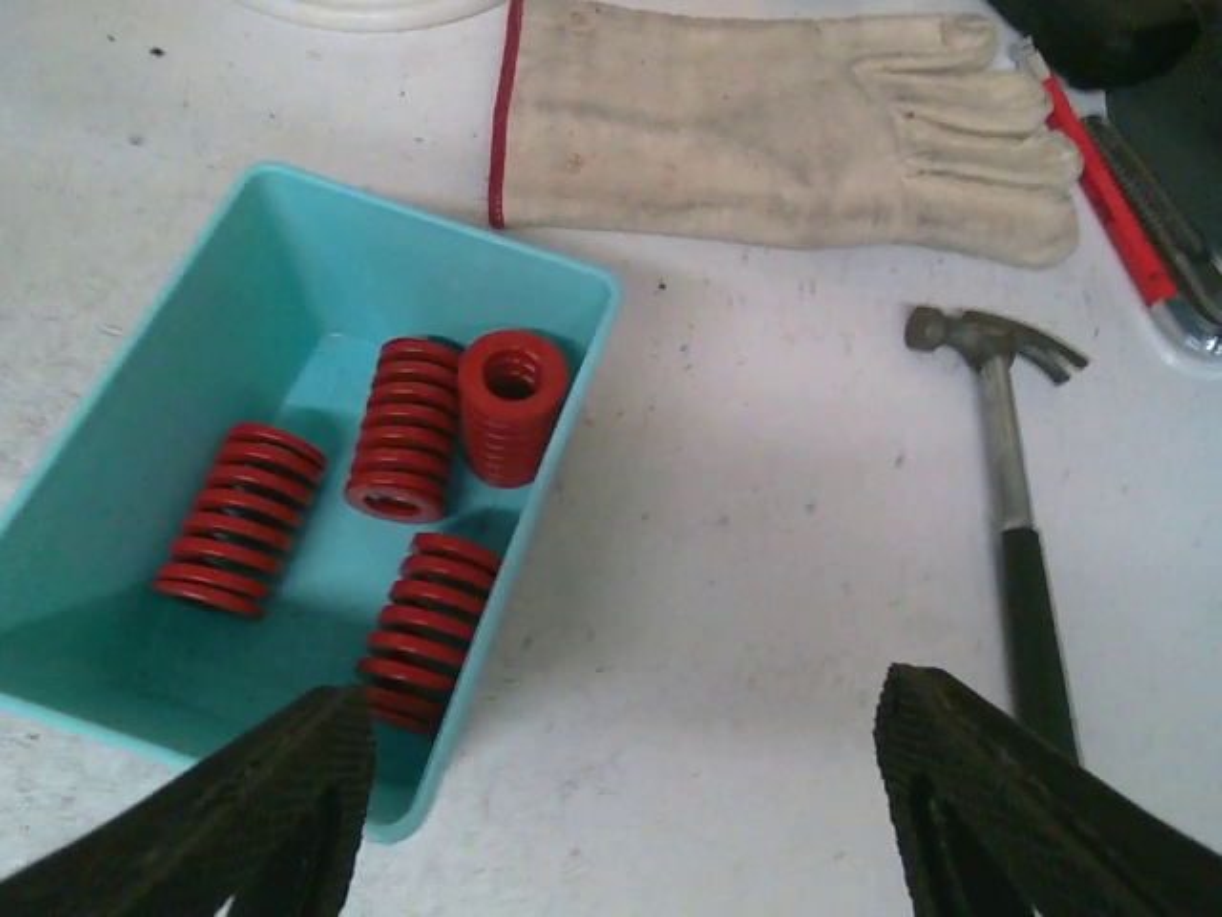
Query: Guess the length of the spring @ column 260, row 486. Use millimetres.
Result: 52 mm
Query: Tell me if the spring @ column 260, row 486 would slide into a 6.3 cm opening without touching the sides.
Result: Yep
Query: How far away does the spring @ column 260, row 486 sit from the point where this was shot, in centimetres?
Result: 21 cm
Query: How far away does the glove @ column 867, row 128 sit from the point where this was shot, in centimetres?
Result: 30 cm
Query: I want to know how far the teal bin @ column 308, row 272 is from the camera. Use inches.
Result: 9 in
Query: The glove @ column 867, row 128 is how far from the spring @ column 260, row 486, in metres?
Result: 0.26 m
